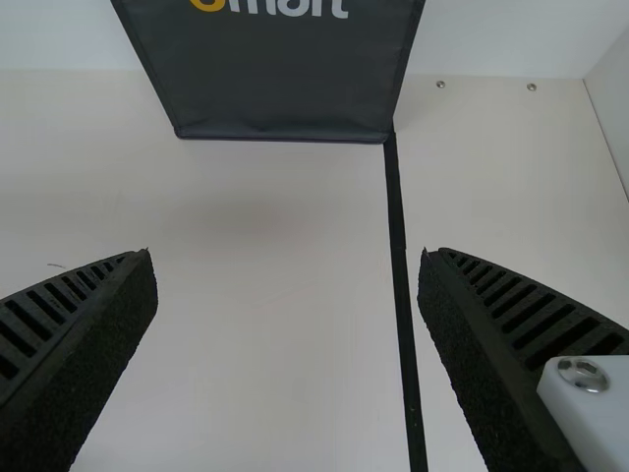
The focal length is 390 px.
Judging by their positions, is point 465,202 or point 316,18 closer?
point 316,18

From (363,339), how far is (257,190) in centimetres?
22.8

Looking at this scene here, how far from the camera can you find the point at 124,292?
0.094 metres

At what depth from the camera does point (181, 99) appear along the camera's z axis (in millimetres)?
474

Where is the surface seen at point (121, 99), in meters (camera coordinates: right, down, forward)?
(-0.284, -0.198, 0.560)

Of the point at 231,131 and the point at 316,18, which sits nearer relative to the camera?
the point at 316,18

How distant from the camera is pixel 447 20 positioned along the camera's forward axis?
0.522 m

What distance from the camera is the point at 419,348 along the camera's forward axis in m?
0.425

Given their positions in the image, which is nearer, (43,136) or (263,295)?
(263,295)

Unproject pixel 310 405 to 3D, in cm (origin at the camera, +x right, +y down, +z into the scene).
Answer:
(-0.5, 17.5, 39.7)

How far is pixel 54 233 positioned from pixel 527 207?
601mm

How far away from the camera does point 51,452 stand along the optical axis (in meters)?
0.067

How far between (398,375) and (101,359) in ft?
1.234

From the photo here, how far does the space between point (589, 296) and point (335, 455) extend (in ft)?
1.146

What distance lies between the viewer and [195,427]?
1.265ft

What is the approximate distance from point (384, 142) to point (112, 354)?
19.70 inches

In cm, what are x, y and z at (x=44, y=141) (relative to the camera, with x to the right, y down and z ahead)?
(-37.3, -13.0, 52.6)

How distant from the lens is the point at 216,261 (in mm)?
461

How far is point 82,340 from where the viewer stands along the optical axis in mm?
76

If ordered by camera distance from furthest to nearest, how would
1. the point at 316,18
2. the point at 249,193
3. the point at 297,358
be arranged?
the point at 249,193 > the point at 297,358 > the point at 316,18

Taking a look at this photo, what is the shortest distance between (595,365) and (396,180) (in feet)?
1.534

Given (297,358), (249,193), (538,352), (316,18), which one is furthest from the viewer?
(249,193)

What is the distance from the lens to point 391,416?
39.5cm
